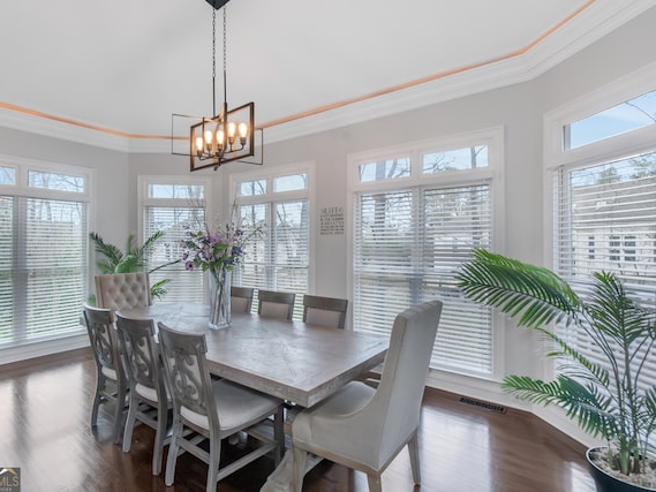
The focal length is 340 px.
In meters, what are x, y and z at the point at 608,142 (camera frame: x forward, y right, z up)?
(2.41, 1.93, 0.72)

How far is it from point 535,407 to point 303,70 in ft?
12.2

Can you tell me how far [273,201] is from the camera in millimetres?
4729

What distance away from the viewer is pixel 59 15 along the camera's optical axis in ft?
7.95

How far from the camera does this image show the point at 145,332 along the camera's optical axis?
7.04ft

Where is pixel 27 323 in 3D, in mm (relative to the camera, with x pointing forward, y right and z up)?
(4236, -3896, -1000)

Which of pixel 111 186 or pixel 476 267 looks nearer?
pixel 476 267

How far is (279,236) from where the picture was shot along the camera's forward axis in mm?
4704

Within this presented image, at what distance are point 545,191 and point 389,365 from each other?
2257 millimetres

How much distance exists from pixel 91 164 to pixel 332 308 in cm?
426

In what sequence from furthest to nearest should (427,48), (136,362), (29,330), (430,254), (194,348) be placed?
(29,330), (430,254), (427,48), (136,362), (194,348)

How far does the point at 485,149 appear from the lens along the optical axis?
3291 mm

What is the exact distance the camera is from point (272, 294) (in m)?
3.42

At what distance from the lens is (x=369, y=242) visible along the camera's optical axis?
395 centimetres

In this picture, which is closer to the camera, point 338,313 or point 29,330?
point 338,313

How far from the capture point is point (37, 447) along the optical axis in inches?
94.0

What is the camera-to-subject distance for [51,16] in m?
2.44

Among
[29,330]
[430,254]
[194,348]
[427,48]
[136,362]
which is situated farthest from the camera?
[29,330]

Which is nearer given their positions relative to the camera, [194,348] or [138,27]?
[194,348]

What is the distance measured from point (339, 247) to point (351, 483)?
249 centimetres

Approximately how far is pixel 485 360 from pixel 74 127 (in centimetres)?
583

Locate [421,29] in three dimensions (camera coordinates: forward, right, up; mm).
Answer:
(2688, 728, 1701)

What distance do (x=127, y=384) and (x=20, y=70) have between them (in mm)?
3186
